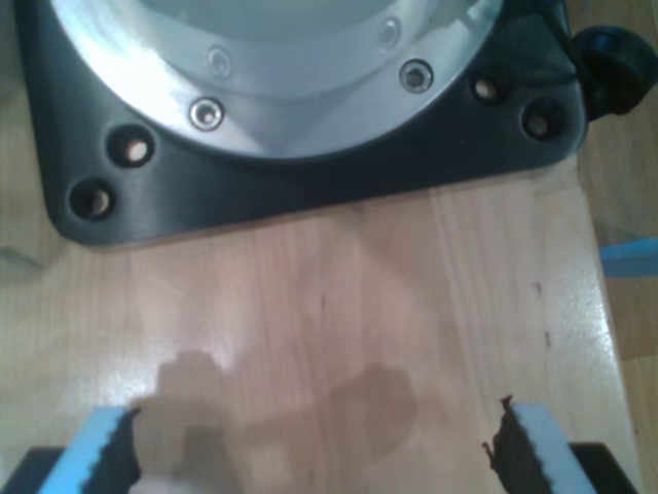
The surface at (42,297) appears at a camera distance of 171 millimeters.
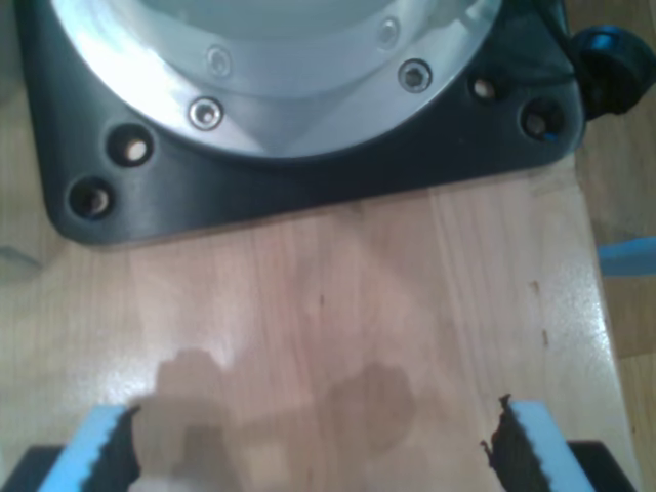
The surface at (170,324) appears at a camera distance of 171 millimeters.
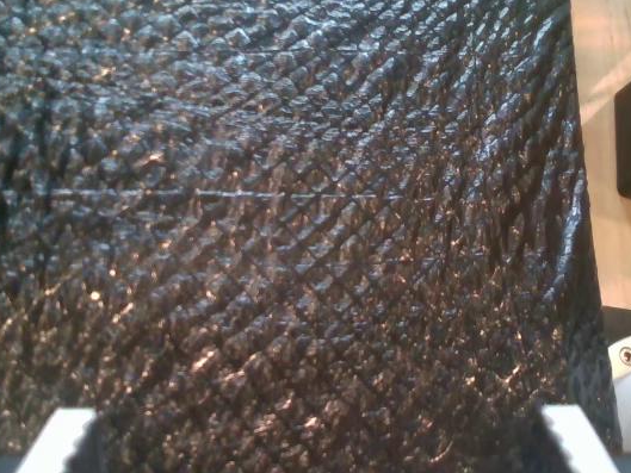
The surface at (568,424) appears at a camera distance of 117 millimeters.
